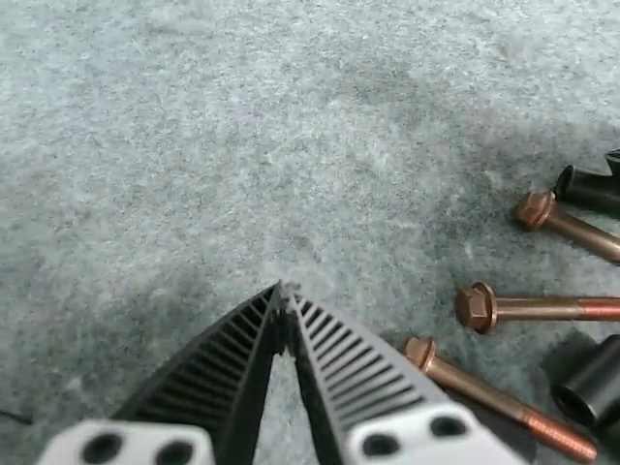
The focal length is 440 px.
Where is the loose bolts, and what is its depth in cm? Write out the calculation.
Position in the image: (531, 308)
Opposite edges: (454, 305), (594, 320)
Apparent size = sqrt((594 - 454)**2 + (320 - 305)**2) = 141 px
True size ~ 5.6 cm
Distance = focal length * true size / apparent size = 440 * 5.6 / 141 = 17.5 cm
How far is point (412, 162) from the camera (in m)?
0.212
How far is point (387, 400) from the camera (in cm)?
8.3
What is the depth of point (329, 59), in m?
0.247
